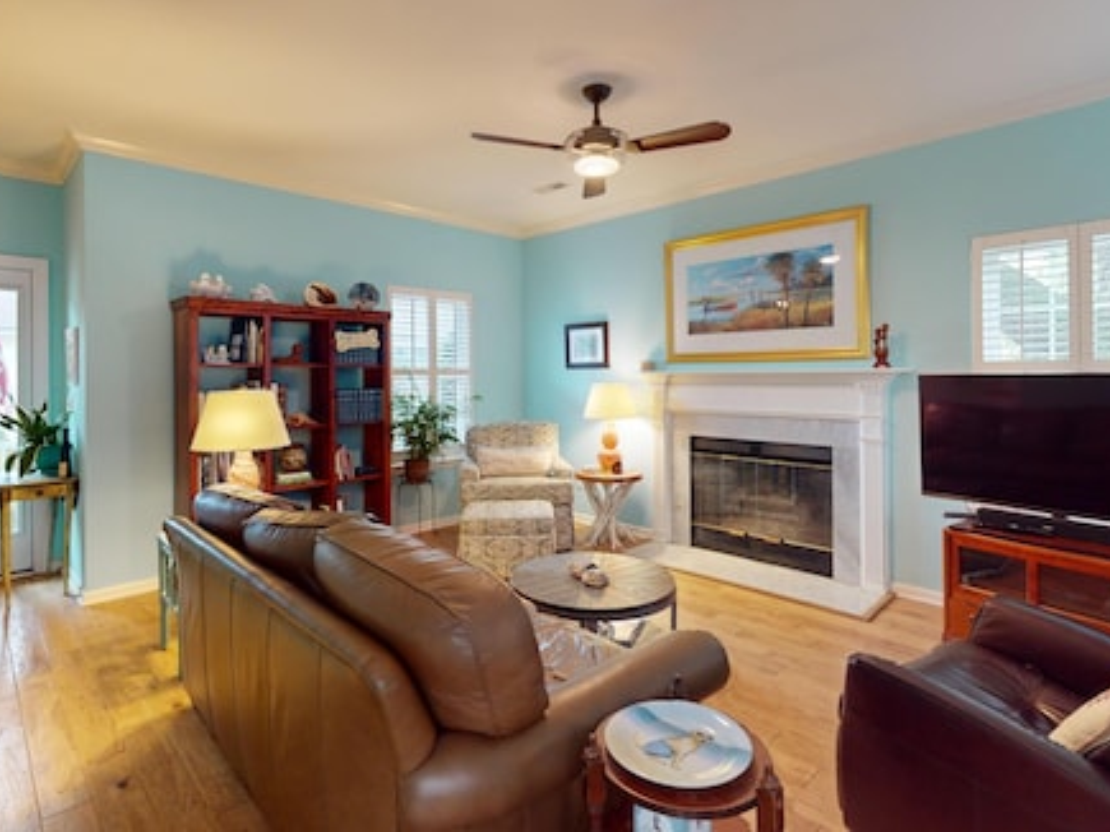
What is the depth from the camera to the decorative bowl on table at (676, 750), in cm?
125.3
